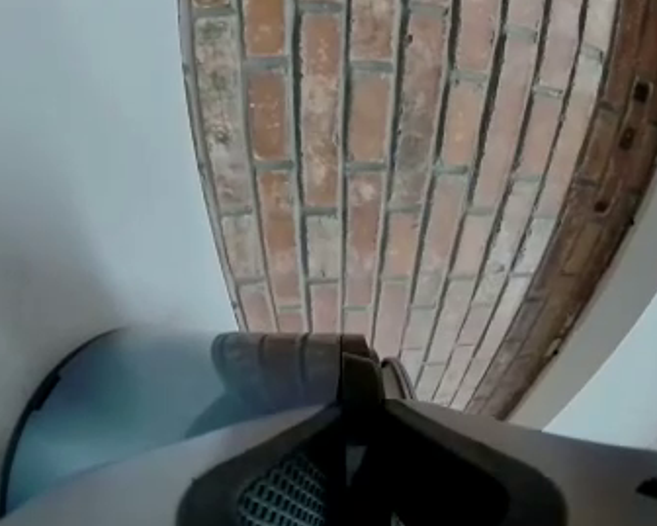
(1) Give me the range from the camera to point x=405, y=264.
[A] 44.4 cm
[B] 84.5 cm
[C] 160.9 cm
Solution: A
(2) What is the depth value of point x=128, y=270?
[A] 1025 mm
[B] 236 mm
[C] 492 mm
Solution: B
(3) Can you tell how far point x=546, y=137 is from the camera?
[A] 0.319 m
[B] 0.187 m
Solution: A
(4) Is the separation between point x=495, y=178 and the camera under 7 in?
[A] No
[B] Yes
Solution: A
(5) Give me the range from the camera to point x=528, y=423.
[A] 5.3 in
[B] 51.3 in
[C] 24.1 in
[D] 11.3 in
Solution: C
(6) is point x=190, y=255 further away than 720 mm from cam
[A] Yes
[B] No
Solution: B
